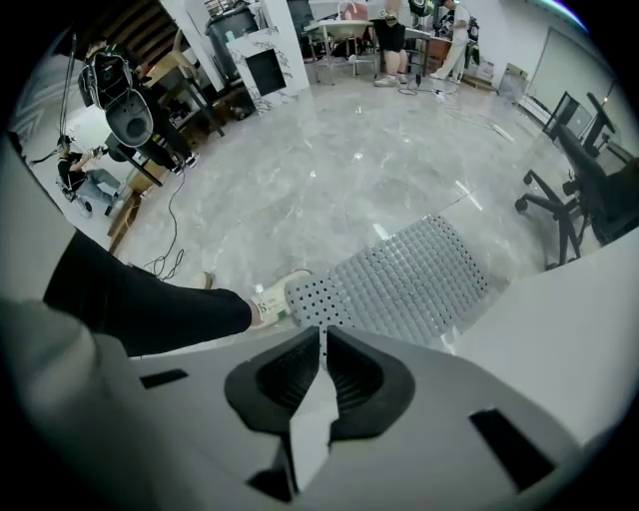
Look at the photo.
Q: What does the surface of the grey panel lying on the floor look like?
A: It is covered with rows of small dots or bumps.
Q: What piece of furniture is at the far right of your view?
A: A black office chair.
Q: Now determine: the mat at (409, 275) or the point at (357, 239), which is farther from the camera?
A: The more distant is the point at (357, 239).
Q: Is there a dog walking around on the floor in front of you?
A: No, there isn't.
